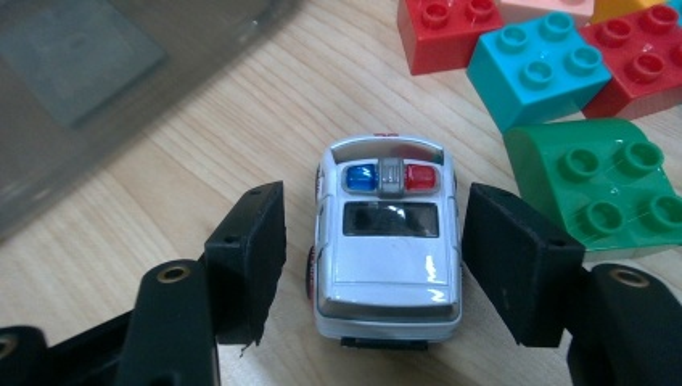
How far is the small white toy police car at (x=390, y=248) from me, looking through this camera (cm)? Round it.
approx. 7cm

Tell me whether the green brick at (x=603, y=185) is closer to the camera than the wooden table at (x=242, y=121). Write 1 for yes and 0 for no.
1

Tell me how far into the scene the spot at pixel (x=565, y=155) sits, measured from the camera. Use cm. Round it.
approx. 10cm

